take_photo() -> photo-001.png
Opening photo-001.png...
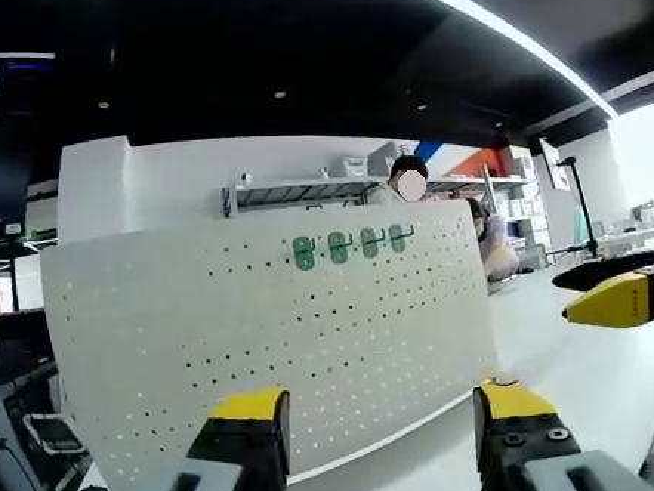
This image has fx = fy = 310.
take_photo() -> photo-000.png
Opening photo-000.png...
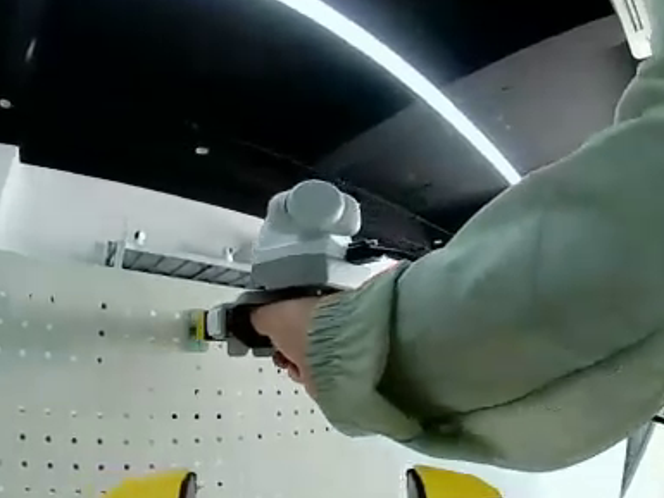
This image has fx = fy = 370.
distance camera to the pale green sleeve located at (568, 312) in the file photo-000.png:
3.9 inches
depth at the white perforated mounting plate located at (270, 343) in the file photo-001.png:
15.0 inches
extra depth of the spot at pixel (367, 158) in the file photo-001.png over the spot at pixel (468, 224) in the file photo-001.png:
104.8 inches
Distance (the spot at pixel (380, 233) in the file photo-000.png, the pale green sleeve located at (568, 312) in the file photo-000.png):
167.1 inches
